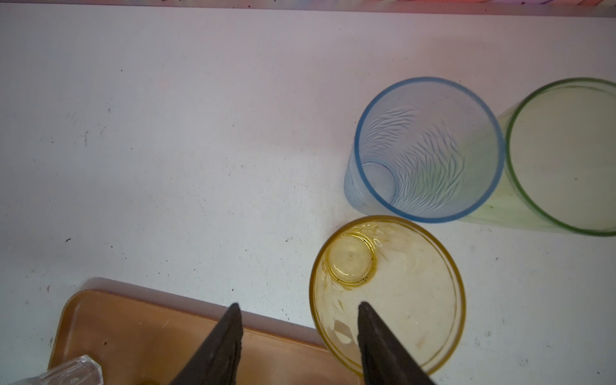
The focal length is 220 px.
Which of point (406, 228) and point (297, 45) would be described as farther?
point (297, 45)

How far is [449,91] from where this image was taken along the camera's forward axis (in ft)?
0.426

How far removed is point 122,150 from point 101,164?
1.40 inches

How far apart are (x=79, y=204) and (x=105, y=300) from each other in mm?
132

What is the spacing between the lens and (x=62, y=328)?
0.272 meters

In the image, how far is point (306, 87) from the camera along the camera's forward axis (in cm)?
28.9

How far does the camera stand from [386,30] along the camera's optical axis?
0.941 feet

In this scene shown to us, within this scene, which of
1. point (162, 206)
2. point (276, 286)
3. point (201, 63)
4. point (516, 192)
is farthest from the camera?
point (201, 63)

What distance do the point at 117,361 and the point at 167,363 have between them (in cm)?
6.6

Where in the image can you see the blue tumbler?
(430,150)

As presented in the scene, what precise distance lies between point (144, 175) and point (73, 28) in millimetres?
274

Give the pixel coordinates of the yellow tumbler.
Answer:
(399, 293)

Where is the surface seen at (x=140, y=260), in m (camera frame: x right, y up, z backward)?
(-0.204, -0.085, -0.284)

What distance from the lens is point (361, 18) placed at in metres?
0.293

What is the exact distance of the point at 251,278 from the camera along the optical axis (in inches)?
10.44

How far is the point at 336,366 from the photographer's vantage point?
0.240 m

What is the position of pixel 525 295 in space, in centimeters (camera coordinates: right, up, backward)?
(24.7, -10.4, -23.1)

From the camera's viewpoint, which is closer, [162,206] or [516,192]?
[516,192]

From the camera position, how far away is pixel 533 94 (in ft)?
0.403
